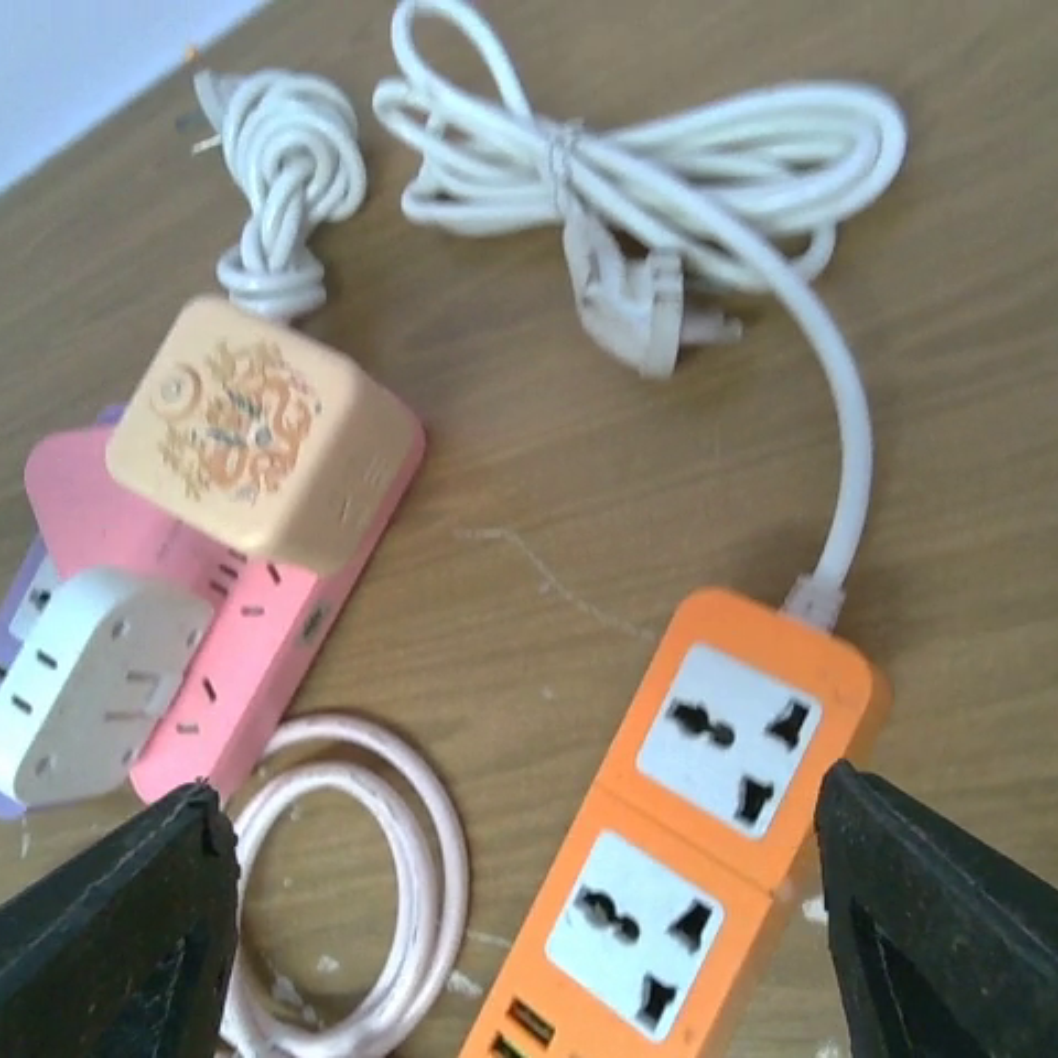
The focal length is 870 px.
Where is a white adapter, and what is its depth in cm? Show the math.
Location: (91, 682)
Endpoints: (24, 802), (149, 579)
Size in pixels = sqrt((149 - 24)^2 + (802 - 579)^2) = 256 px
True size ≈ 6.5 cm
Depth = focal length * true size / size in pixels = 870 * 6.5 / 256 = 22.1 cm
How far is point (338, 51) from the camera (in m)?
0.39
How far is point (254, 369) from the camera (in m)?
0.22
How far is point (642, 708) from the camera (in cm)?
20.8
